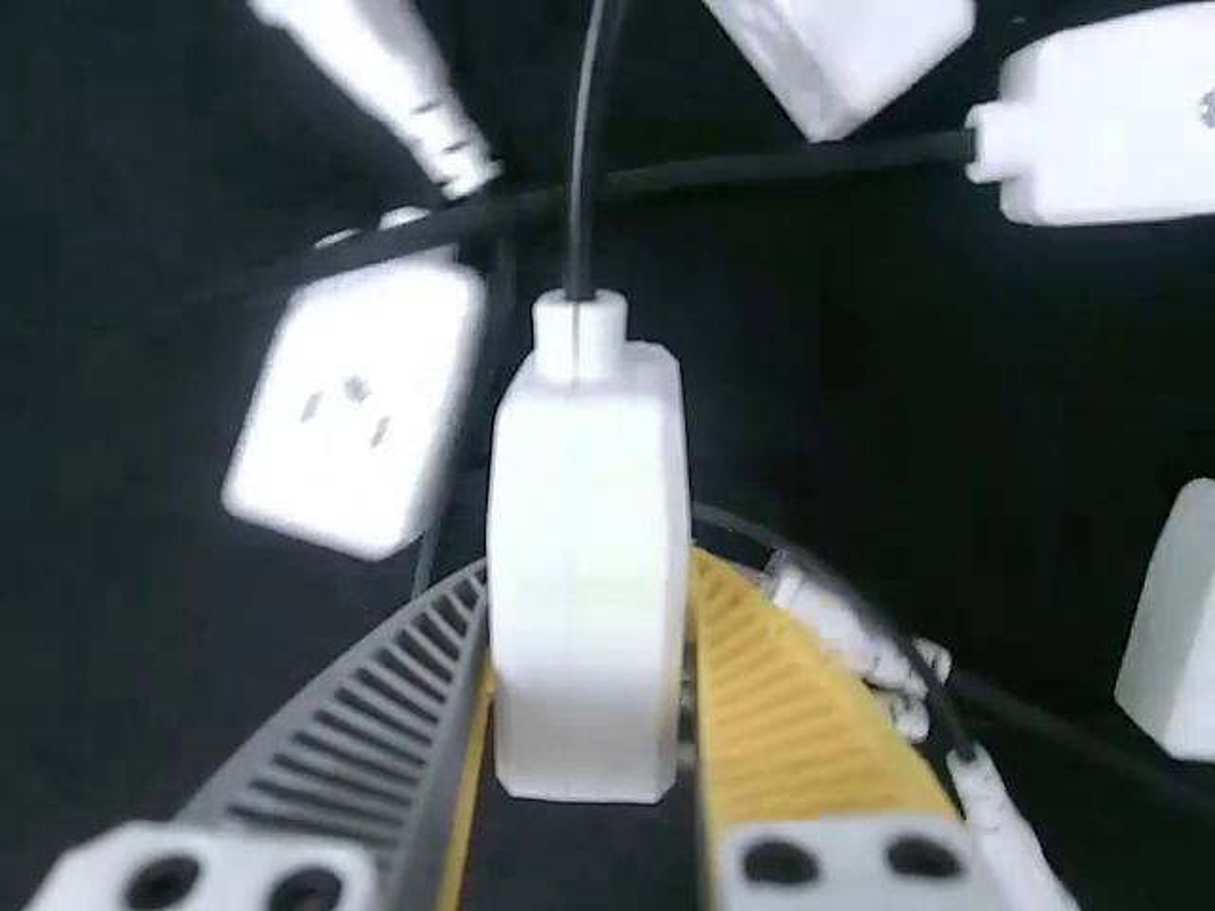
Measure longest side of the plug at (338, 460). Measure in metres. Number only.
0.047
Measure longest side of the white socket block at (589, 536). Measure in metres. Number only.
0.065
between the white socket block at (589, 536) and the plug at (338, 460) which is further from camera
plug
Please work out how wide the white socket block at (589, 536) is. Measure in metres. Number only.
0.025
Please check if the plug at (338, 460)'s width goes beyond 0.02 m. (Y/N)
Y
